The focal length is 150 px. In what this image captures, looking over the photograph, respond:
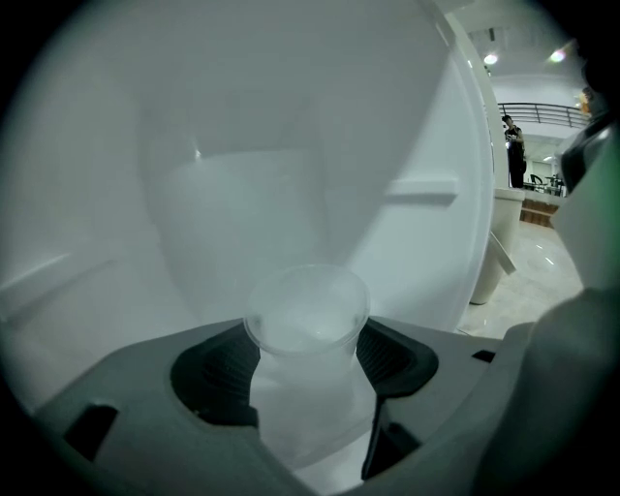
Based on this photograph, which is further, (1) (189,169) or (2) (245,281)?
(2) (245,281)

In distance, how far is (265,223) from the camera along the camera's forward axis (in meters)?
0.154

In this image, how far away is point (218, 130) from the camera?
10.5cm

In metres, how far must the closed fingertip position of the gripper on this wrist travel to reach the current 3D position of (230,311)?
0.116

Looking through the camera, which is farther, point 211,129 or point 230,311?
point 230,311

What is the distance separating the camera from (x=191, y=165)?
0.342ft

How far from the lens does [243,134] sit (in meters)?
0.118

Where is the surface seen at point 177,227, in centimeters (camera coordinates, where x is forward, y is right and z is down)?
(11.1, -12.7, -1.8)

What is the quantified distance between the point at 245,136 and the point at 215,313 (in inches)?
7.76

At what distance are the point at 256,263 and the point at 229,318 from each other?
0.078 meters

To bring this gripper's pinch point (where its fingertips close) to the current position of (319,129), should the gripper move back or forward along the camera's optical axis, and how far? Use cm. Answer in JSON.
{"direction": "forward", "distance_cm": 4.0}

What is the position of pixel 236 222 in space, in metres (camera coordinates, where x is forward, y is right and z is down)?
(0.140, -0.075, -0.025)

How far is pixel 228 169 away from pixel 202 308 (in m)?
0.152

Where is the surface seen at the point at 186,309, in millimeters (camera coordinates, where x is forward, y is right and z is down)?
(125, -136, 70)

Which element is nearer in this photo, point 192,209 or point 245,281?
point 192,209

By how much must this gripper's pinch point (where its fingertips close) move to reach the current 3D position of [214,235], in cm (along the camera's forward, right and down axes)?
(2.2, -10.4, -6.4)

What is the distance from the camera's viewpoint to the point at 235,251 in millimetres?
145

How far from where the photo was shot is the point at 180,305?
0.120 m

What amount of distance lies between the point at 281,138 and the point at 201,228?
0.125m

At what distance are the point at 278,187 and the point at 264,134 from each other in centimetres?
5.9

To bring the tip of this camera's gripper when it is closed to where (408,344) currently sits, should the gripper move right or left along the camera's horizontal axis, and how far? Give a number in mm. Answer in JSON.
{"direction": "right", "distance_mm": 32}

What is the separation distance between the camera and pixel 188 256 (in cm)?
12.1

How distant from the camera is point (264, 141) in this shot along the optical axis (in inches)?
5.13

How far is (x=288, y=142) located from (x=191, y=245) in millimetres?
148

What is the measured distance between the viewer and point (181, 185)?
105 mm
